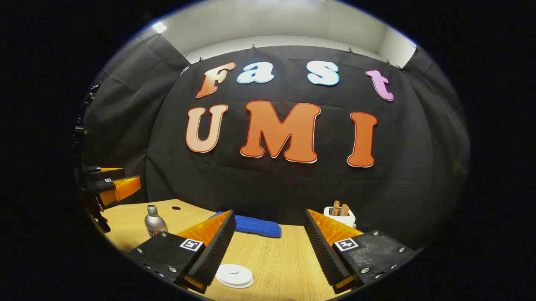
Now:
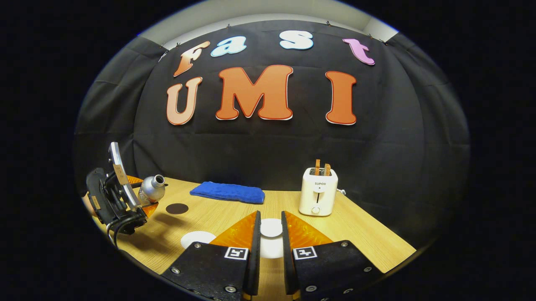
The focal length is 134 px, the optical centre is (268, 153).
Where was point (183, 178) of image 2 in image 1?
[196, 203]
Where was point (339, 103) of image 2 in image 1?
[360, 146]
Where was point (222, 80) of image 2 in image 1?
[250, 114]
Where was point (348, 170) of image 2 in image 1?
[362, 209]
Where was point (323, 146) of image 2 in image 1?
[342, 187]
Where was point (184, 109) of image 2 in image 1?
[206, 137]
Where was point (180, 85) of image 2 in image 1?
[203, 109]
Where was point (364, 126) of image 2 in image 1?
[380, 167]
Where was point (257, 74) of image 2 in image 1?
[285, 111]
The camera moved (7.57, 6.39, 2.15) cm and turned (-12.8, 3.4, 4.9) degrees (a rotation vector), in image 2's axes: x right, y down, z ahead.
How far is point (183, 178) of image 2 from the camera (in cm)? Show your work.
Match in image 1: (196, 203)
Lens distortion: too large to triangulate
Estimated depth ~ 73.3 cm
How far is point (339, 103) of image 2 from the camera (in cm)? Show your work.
Match in image 1: (360, 146)
Lens distortion: too large to triangulate
Estimated depth ~ 51.7 cm
